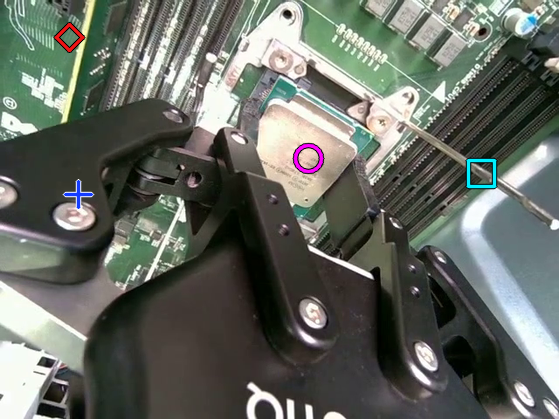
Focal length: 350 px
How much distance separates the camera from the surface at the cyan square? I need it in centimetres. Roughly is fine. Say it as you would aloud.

Ten centimetres.

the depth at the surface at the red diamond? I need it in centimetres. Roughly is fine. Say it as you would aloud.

Thirteen centimetres.

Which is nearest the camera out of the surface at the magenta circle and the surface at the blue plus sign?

The surface at the blue plus sign.

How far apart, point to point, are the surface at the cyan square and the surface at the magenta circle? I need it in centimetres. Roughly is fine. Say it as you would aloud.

Seven centimetres.

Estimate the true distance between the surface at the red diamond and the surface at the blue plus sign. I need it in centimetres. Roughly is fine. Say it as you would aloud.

Nine centimetres.

